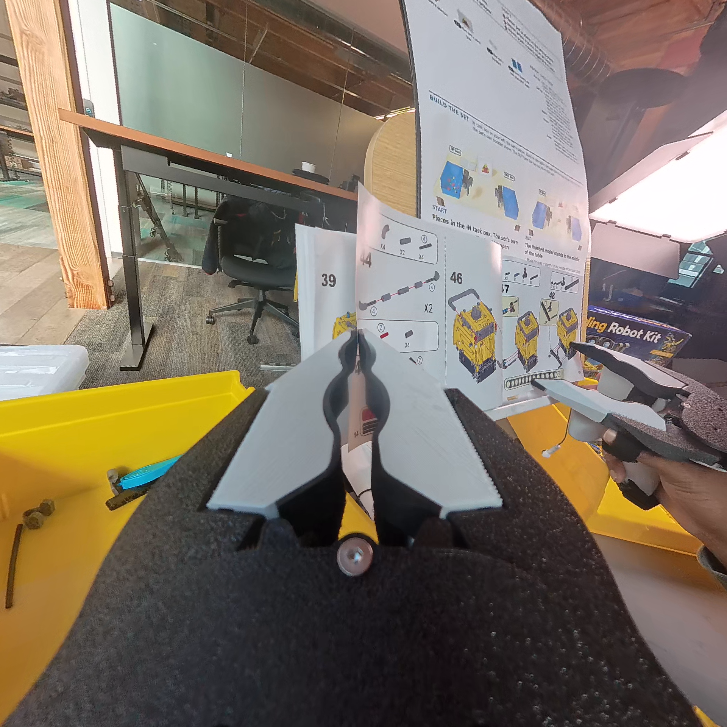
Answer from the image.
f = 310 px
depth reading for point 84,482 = 27 cm.
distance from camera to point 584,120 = 280 cm.
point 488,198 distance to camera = 26 cm.
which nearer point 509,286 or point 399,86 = Point 509,286.
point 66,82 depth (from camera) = 149 cm.
